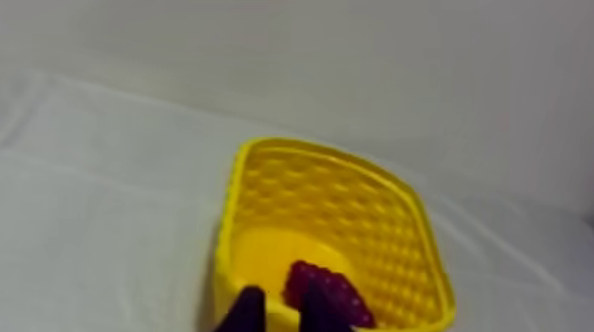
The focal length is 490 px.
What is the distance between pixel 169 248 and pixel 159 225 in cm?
3.0

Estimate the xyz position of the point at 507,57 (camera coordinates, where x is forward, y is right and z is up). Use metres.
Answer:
(0.636, 0.297, 0.157)

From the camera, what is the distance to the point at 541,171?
2.415ft

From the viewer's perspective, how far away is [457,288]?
0.513m

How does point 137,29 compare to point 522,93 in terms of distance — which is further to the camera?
point 522,93

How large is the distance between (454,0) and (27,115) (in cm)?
55.8

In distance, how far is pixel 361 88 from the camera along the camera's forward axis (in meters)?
0.653

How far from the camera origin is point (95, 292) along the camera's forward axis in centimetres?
36.5

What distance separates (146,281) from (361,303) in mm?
185

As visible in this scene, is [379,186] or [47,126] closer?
[379,186]

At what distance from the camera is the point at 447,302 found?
33.6cm

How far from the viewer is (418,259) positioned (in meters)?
0.407

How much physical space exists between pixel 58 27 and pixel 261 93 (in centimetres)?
29.6

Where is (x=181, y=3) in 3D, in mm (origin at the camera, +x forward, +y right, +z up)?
(587, -146, 208)

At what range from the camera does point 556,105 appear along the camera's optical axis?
67.6 cm

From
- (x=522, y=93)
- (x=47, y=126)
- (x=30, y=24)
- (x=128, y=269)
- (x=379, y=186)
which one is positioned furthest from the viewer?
(x=522, y=93)

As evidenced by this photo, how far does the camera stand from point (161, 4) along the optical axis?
0.586 meters

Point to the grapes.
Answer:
(341, 293)
